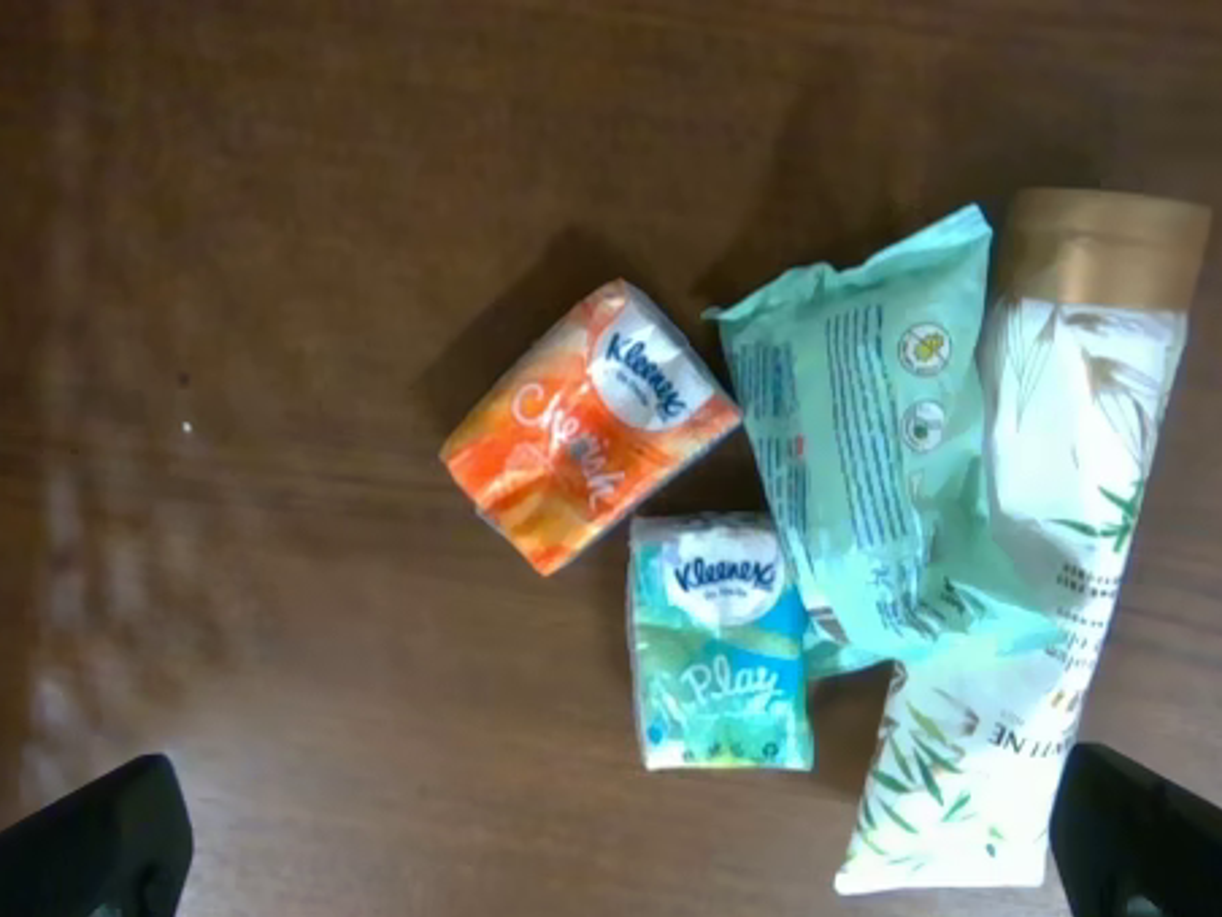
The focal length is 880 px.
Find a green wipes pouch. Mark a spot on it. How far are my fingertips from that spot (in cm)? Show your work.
Where the fingertips would meet: at (619, 799), depth ≈ 9.5 cm
Green wipes pouch: at (717, 612), depth ≈ 25.3 cm
Forward = object depth − fingertip depth = 25.3 − 9.5 = 15.8 cm
Right of the fingertips ≈ 2.7 cm
Down from the fingertips ≈ 0.2 cm
Total distance = √(forward² + right² + down²) = √(15.8² + 2.7² + 0.2²) = 16.0 cm
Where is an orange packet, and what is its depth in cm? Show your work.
Position in the image: (609, 407)
Edge pixels: (479, 507), (686, 342)
Apparent size = √((686 − 479)² + (507 − 342)²) = 265 px
Actual size ≈ 7.7 cm
Depth = focal length × actual size ÷ apparent size = 880 × 7.7 ÷ 265 = 25.6 cm
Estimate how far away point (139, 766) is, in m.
0.088
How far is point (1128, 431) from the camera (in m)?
0.216
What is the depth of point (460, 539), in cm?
28.7
